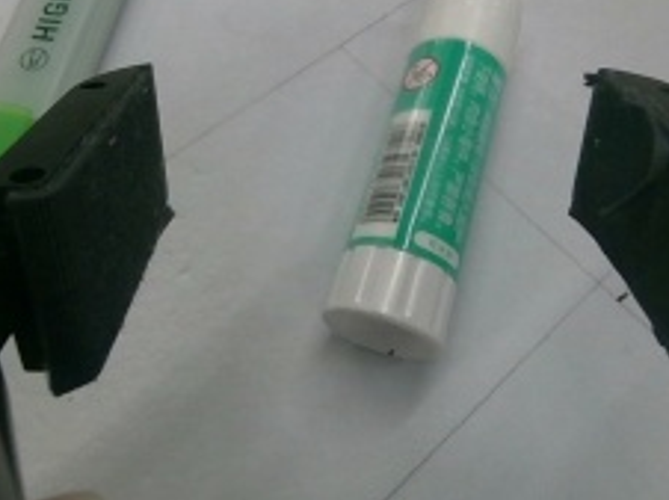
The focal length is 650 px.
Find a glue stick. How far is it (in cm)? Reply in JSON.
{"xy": [392, 297], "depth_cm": 12.2}
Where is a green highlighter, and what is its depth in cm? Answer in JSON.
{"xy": [54, 39], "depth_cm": 16.2}
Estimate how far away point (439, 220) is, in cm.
13.0
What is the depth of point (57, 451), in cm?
12.9
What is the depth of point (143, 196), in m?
0.100
